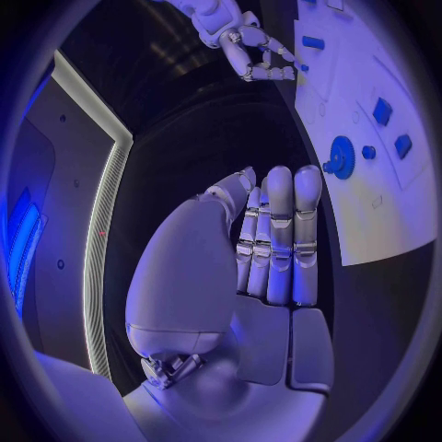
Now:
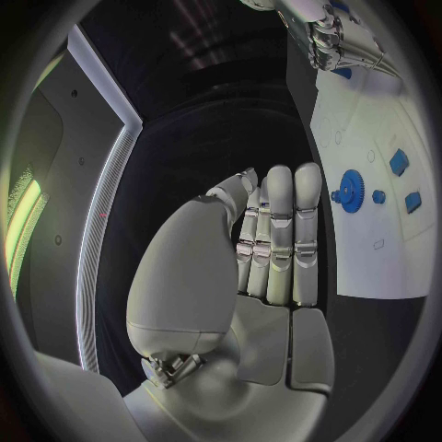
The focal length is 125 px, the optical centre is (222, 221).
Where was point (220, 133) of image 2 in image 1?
[209, 133]
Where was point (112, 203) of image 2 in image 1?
[110, 220]
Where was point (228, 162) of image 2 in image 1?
[220, 159]
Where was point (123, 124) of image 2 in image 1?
[114, 141]
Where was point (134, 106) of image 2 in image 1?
[123, 121]
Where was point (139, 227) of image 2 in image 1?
[139, 239]
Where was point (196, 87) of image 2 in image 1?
[182, 92]
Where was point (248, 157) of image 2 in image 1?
[240, 153]
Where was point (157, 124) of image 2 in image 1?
[146, 136]
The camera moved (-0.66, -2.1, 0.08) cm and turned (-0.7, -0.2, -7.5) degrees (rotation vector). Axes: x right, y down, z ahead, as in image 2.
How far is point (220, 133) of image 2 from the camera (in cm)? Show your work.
Same point in image 1: (209, 133)
Lens distortion: too large to triangulate
Estimated depth ≈ 70.6 cm
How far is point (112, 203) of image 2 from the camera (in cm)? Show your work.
Same point in image 1: (110, 220)
Lens distortion: too large to triangulate
Estimated depth ≈ 104.0 cm
